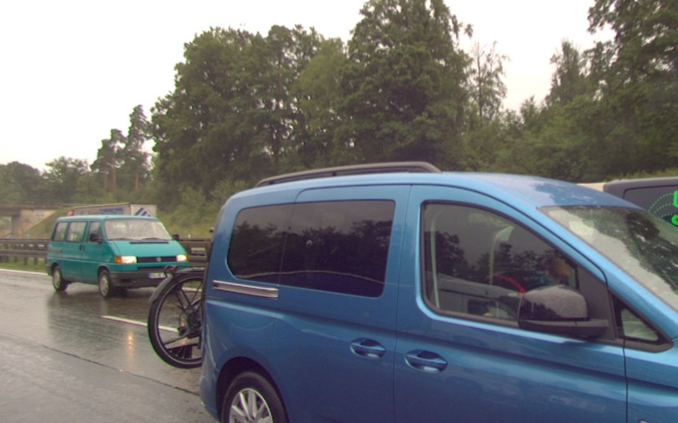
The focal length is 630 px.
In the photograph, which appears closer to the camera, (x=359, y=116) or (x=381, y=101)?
(x=381, y=101)

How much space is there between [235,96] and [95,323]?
67.5 m

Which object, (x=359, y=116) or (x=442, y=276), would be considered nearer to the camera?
(x=442, y=276)

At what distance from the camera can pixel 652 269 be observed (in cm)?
343

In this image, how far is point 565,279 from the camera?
2484 mm

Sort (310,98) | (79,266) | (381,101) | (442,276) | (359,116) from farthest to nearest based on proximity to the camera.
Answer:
(310,98), (359,116), (381,101), (79,266), (442,276)

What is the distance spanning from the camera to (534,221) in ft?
8.58

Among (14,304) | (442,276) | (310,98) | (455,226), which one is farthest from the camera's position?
(310,98)

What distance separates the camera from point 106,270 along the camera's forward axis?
14669mm

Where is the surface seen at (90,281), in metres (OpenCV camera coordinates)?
(-5.68, 1.58, 15.11)

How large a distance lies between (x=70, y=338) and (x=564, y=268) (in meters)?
15.6

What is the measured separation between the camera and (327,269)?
10.7 ft

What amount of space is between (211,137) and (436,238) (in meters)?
78.4

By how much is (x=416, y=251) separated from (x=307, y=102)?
74954 millimetres

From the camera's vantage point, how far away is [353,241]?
10.6 feet

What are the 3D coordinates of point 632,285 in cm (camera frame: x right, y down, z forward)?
(165, 40, 338)

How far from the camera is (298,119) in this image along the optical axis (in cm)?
7780

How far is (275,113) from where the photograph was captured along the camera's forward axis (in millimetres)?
78075

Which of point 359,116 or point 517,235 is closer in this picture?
point 517,235

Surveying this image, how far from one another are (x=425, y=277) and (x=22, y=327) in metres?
9.19

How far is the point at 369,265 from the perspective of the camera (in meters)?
3.16

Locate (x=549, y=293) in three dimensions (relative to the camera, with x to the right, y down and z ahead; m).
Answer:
(1.30, 0.49, 3.77)

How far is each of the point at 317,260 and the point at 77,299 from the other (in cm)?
1349
